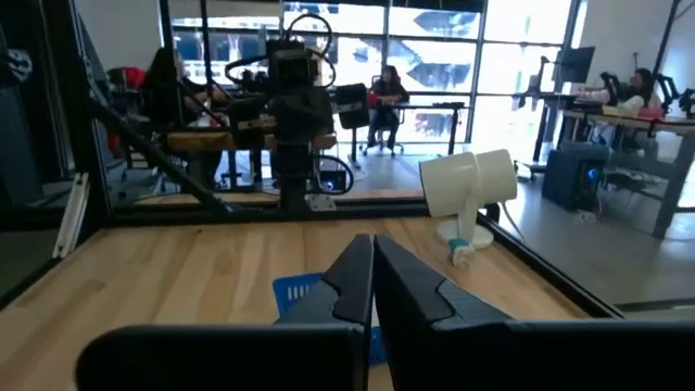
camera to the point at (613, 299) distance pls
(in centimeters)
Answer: 190.4 centimeters
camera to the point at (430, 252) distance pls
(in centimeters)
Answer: 60.2 centimeters
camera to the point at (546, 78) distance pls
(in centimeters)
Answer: 370.5 centimeters
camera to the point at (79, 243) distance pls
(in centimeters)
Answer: 59.1 centimeters
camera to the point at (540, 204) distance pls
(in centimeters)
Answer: 329.4 centimeters
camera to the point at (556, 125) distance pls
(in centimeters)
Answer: 368.0 centimeters
